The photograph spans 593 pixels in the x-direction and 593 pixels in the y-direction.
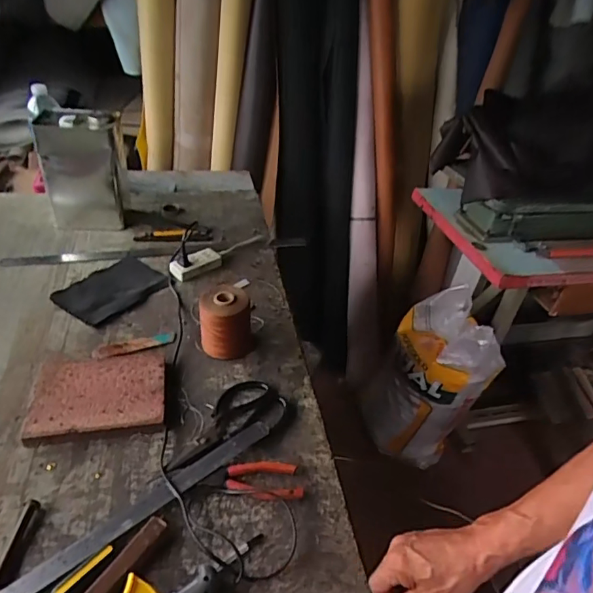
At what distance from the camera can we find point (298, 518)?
606 mm

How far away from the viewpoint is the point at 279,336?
0.897 metres

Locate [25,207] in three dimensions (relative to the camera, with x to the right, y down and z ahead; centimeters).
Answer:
(-66.4, -21.9, 120.5)

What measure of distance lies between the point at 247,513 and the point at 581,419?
5.754 feet

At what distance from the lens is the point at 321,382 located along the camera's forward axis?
206.0 centimetres

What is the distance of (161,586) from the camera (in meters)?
0.535

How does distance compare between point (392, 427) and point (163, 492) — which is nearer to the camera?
point (163, 492)

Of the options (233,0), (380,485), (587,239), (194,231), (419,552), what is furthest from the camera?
(380,485)

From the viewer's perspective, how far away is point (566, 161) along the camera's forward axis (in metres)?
1.232

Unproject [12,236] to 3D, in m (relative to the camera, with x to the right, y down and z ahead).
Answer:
(-0.647, -0.136, 1.121)

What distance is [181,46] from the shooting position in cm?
183.0

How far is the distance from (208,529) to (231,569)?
2.08 inches

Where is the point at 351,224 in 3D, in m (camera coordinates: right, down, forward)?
(0.214, -0.277, 1.905)

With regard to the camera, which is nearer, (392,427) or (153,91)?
(392,427)

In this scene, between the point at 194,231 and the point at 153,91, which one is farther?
the point at 153,91

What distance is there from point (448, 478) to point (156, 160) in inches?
66.41

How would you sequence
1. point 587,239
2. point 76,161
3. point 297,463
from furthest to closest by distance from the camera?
1. point 587,239
2. point 76,161
3. point 297,463

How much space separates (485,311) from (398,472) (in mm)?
664

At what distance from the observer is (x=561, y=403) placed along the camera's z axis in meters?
1.985

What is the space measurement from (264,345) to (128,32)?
1.568 m

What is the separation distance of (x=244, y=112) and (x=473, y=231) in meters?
0.889

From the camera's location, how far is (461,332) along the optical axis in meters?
1.398

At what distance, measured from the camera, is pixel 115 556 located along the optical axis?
54.2cm
